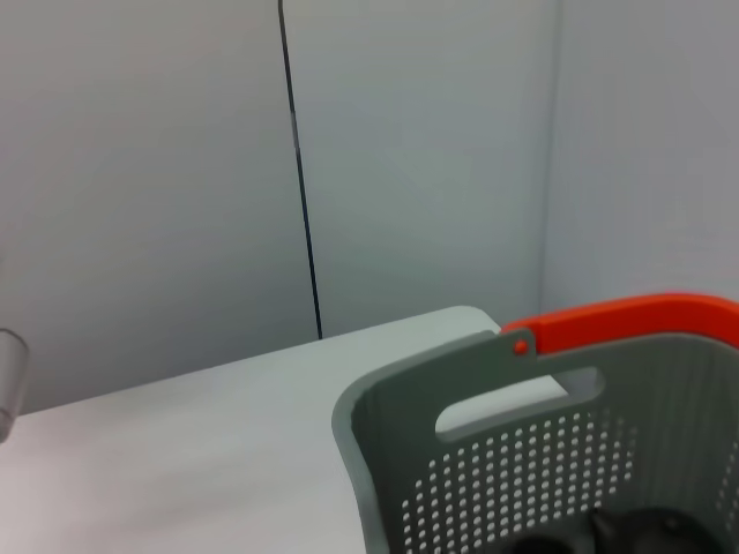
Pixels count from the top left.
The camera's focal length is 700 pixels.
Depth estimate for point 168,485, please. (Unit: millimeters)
583 mm
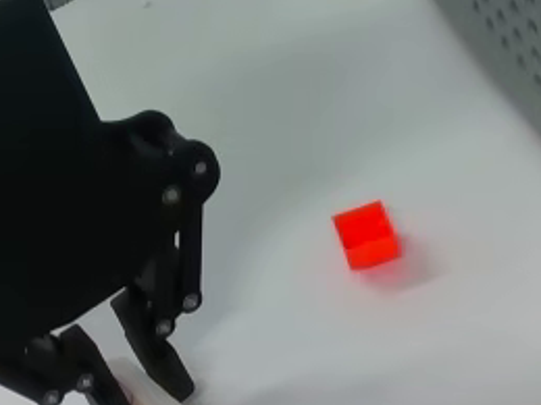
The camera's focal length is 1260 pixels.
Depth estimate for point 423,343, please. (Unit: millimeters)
362 mm
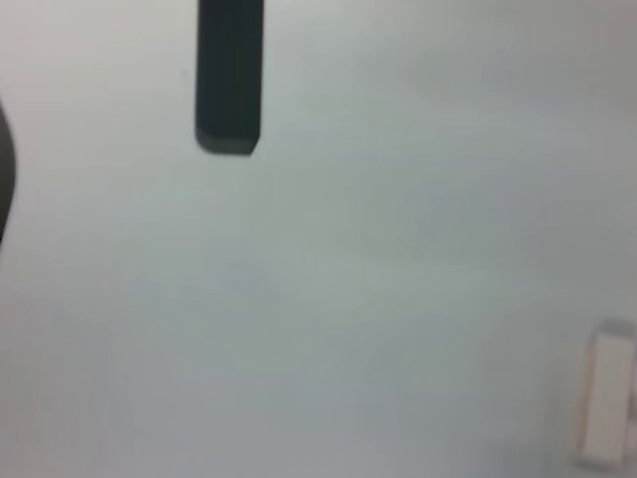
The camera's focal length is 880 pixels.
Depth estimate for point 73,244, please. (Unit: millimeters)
266 mm
